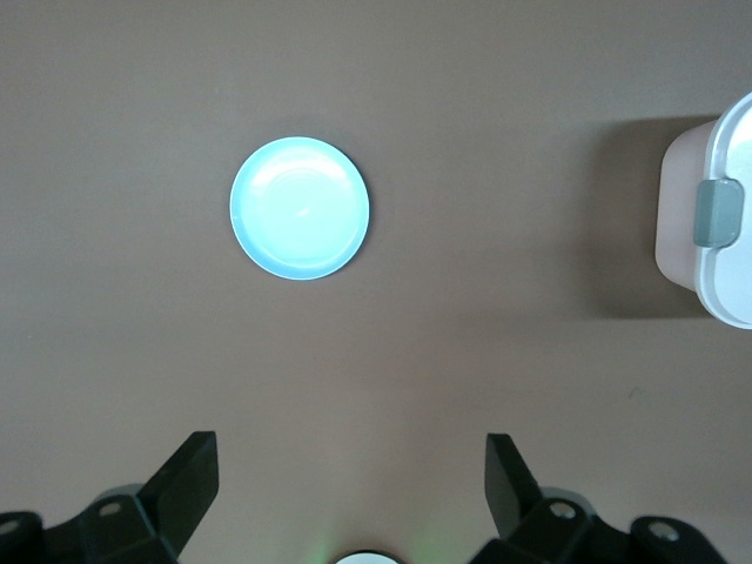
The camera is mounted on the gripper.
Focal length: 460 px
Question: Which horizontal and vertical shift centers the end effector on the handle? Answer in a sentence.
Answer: The in-plane displacement between the gripper axis and the handle amounts to 13.1 in to the right and 3.9 in up.

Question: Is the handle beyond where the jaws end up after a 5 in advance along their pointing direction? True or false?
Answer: true

